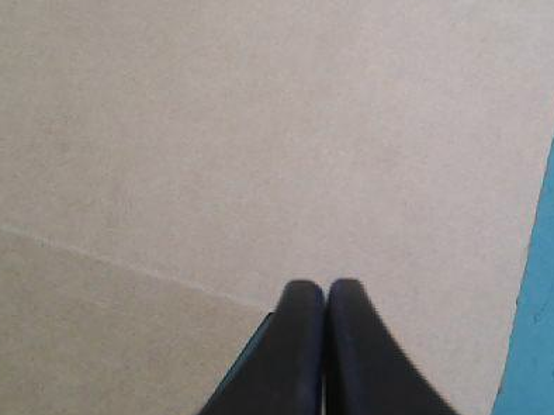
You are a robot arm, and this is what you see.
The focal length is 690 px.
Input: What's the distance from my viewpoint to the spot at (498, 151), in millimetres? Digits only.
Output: 317
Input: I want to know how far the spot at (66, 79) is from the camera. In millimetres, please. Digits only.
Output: 314
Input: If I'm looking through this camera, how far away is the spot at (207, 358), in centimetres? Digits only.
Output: 29.6
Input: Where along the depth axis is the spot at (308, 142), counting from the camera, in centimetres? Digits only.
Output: 31.4
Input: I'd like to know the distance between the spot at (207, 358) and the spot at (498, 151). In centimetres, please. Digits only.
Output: 15.9
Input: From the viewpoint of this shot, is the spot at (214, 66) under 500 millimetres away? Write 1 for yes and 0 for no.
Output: 1
